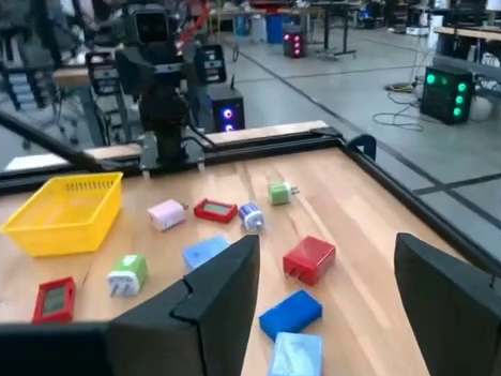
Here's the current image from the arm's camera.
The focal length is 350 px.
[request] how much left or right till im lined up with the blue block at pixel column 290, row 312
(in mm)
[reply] left by 19 mm
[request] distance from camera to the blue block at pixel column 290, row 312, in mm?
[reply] 371 mm
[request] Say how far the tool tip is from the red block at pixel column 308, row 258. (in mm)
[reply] 328 mm
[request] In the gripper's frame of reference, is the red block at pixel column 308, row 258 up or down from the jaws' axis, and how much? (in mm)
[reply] down by 174 mm
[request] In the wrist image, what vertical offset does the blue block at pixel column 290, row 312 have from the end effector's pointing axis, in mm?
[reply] down by 196 mm
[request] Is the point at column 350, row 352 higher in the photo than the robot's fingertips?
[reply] no
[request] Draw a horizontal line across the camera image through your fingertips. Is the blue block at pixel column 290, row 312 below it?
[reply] yes
